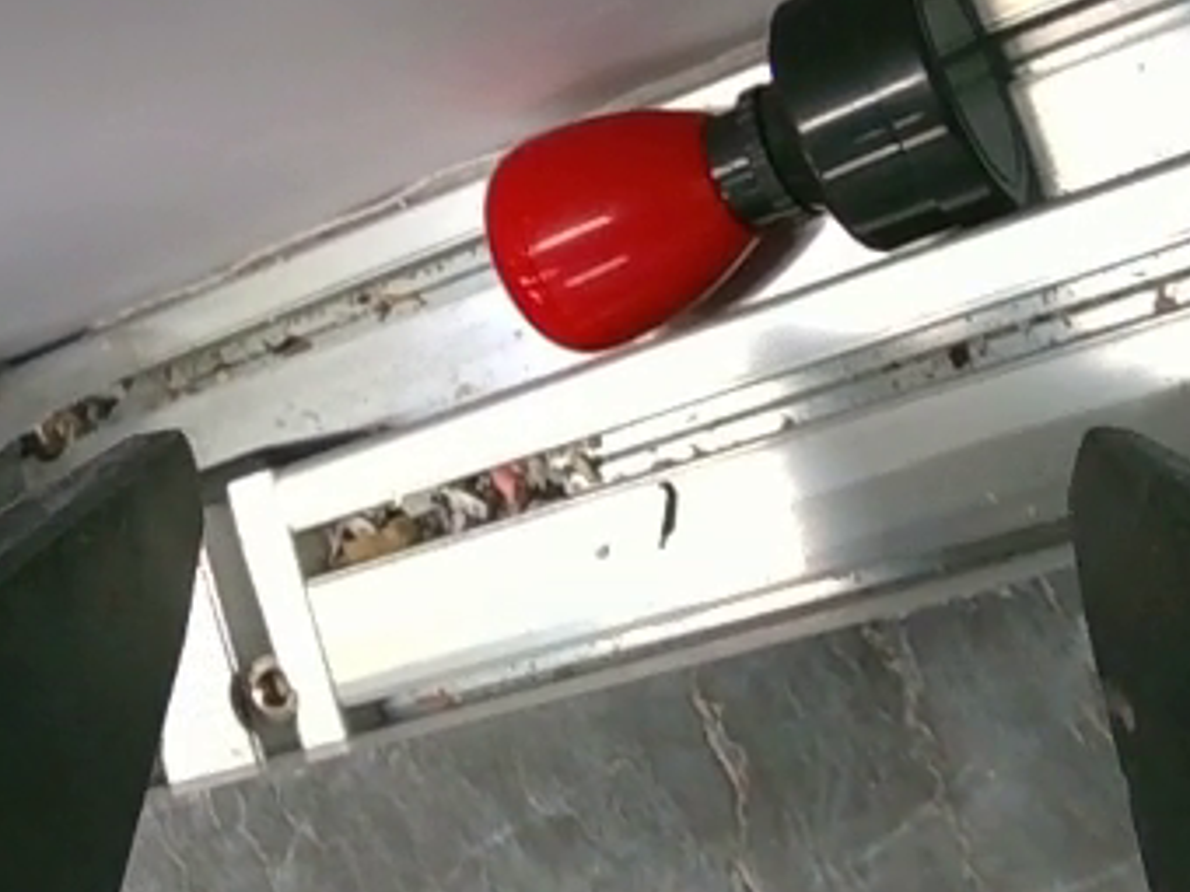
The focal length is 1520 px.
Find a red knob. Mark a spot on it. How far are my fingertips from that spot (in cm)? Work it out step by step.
Where the fingertips would meet: at (634, 474), depth ~ 14.9 cm
Red knob: at (617, 225), depth ~ 22.4 cm
Ahead = object depth - fingertip depth = 22.4 - 14.9 = 7.5 cm
Right of the fingertips ~ -0.3 cm
Down from the fingertips ~ -2.7 cm
Total distance = sqrt(ahead**2 + right**2 + down**2) = sqrt(7.5**2 + (-0.3)**2 + (-2.7)**2) = 8.0 cm
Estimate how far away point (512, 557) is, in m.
0.23
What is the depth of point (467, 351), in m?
0.25
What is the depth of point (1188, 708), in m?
0.12
